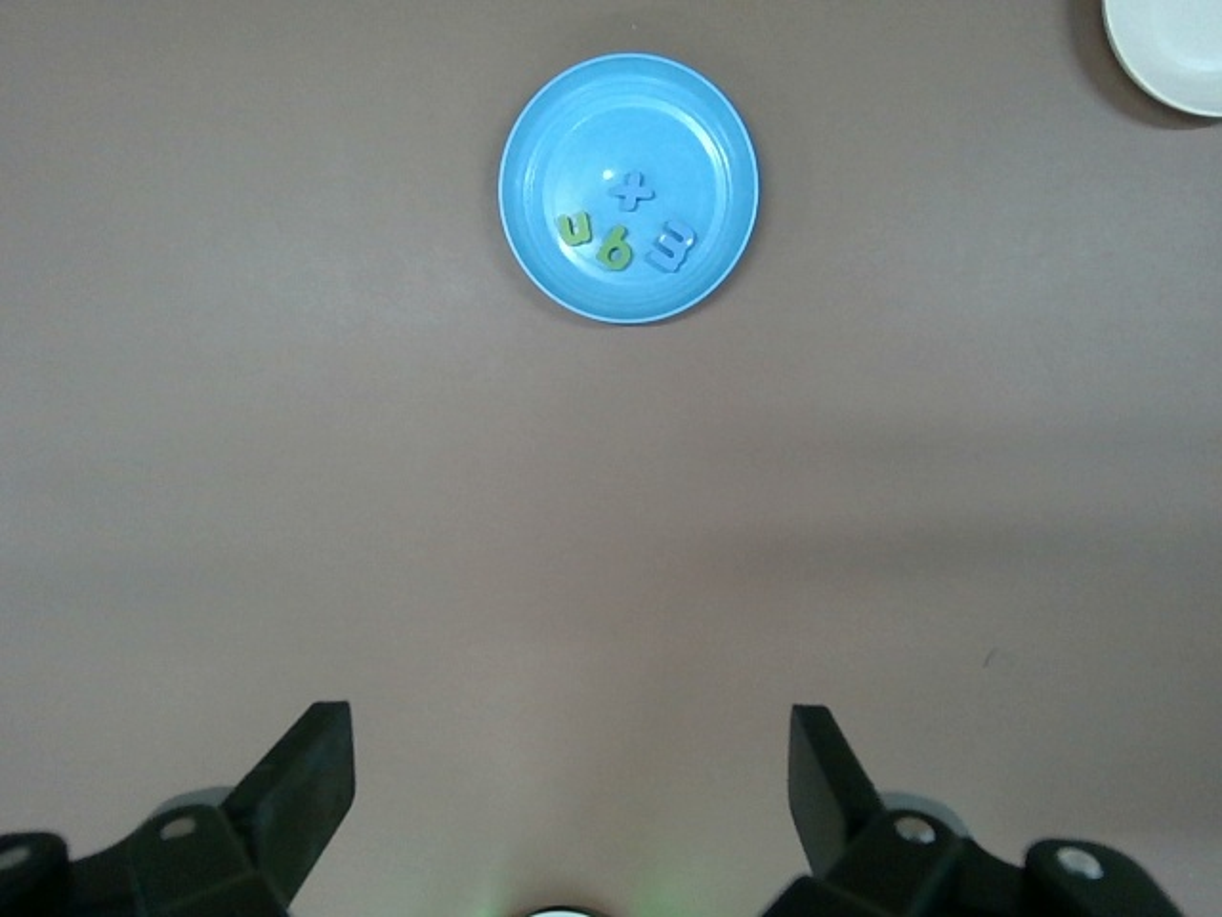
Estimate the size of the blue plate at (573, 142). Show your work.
Actual size ≈ 19.9 cm
Edge pixels: (628, 54), (628, 323)
Size in the image = 323 - 54 = 269 px
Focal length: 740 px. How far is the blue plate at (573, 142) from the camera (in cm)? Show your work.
Depth = focal length · actual size / size in the image = 740 · 19.9 / 269 = 54.7 cm
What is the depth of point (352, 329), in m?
0.613
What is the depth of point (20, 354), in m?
0.624
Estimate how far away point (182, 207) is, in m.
0.601
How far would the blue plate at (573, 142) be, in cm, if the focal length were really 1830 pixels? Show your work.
Depth = focal length · actual size / size in the image = 1830 · 19.9 / 269 = 135.4 cm
